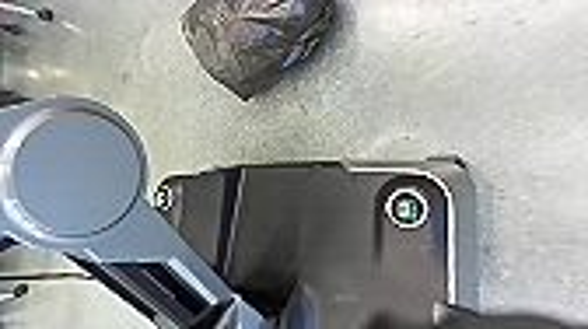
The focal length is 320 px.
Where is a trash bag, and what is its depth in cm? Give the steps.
Position in the image: (253, 36)
Opposite edges: (194, 50), (309, 50)
Apparent size = 309 - 194 = 115 px
Physical size ~ 27.6 cm
Distance = focal length * physical size / apparent size = 320 * 27.6 / 115 = 76.8 cm
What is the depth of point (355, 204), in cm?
47.7
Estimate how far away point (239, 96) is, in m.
0.868
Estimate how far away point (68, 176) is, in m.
0.260
